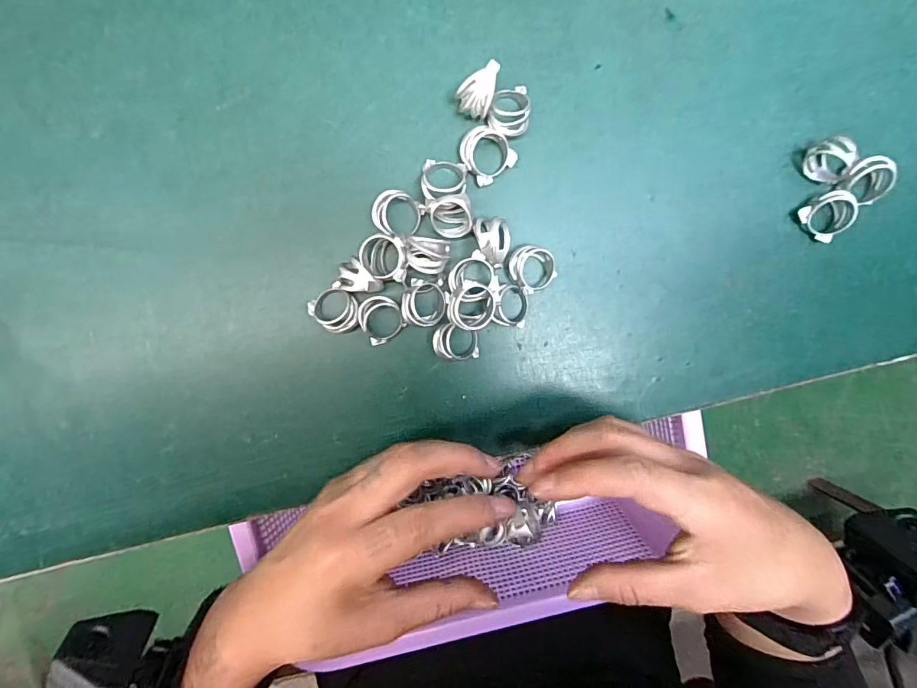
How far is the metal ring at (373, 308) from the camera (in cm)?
23.8
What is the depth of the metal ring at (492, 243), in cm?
23.0
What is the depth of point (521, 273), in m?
0.236
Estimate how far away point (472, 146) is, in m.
0.225
